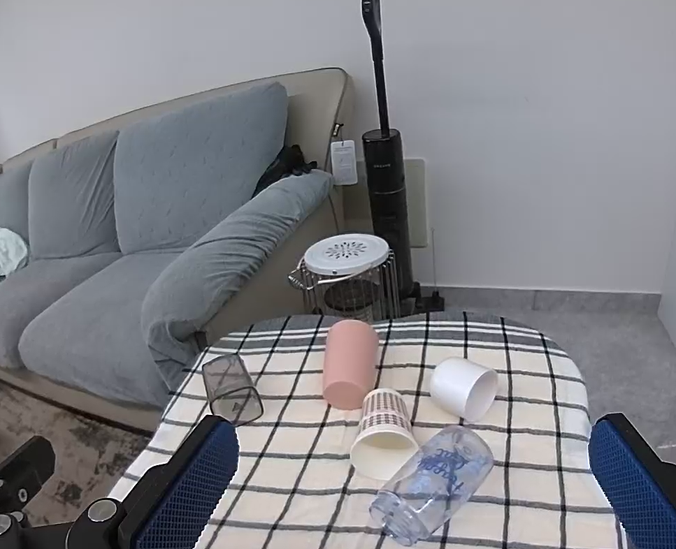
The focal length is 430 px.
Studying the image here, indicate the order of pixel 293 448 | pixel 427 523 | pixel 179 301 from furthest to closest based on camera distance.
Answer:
pixel 179 301 > pixel 293 448 > pixel 427 523

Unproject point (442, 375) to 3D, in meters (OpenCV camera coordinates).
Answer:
(0.122, 0.119, 0.486)

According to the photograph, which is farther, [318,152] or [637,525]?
[318,152]

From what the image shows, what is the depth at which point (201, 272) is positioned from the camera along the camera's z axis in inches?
28.85

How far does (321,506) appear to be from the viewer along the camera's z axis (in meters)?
0.41

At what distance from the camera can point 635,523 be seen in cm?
6.5

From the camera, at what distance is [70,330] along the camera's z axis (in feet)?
3.24

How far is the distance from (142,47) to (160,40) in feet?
0.34

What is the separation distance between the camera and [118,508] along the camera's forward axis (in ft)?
0.23

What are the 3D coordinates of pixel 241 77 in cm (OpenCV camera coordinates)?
(-37.4, -71.4, 143.3)

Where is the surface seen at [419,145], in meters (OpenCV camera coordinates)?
(0.260, -0.429, 1.366)

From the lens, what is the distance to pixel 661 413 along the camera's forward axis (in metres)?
0.91

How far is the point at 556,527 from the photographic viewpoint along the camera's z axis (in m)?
0.32

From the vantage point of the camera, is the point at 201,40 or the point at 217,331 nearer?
the point at 217,331

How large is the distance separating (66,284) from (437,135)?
1.39 meters

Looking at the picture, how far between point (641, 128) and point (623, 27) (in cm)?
34.7

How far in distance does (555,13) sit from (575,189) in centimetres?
59.7

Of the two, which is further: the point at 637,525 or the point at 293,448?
the point at 293,448

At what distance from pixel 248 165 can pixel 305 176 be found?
0.619ft

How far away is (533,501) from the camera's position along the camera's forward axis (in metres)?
0.36

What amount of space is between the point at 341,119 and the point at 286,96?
0.20 metres

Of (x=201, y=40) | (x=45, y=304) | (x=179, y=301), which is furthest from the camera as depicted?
(x=201, y=40)

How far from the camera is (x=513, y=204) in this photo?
1354 millimetres
